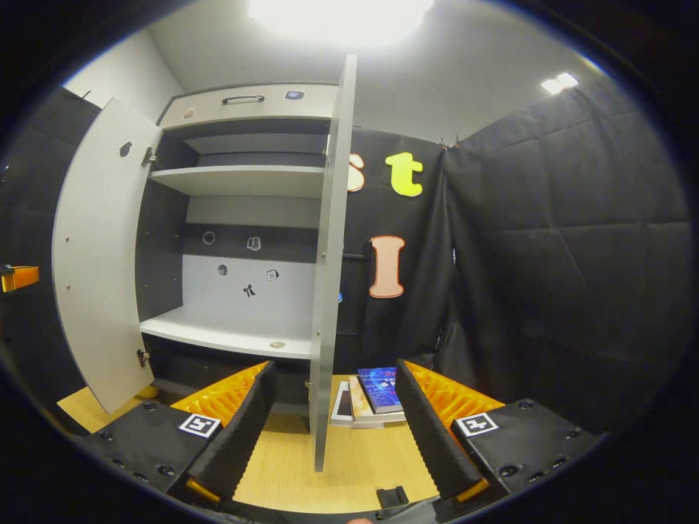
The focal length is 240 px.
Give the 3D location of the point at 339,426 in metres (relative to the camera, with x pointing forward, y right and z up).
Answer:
(0.509, -0.021, -0.505)

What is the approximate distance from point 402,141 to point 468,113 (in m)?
0.477

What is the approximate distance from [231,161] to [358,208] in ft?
1.810

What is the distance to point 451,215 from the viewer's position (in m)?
1.029

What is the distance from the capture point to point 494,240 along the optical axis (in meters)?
0.775

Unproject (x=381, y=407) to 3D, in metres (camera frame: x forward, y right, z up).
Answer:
(0.501, 0.085, -0.414)

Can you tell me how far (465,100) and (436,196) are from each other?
0.673m

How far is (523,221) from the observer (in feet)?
2.124

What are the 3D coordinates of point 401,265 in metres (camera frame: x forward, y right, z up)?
(1.004, 0.221, -0.018)

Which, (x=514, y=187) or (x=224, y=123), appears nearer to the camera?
(x=224, y=123)

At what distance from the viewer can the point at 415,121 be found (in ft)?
3.519

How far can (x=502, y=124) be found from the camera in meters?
0.731

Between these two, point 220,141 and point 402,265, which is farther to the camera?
point 402,265

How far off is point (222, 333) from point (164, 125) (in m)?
0.577

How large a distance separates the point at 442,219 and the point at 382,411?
3.014 feet

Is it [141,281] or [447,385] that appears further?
[141,281]

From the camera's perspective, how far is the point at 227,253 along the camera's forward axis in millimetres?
658

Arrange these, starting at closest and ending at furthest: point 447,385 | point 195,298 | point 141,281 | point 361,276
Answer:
point 447,385
point 141,281
point 195,298
point 361,276

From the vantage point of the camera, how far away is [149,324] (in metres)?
0.409

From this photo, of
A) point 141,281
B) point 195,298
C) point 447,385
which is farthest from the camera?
point 195,298

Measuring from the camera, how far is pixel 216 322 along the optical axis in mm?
557

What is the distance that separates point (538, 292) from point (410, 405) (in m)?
0.729

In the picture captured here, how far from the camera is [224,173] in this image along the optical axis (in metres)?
0.447
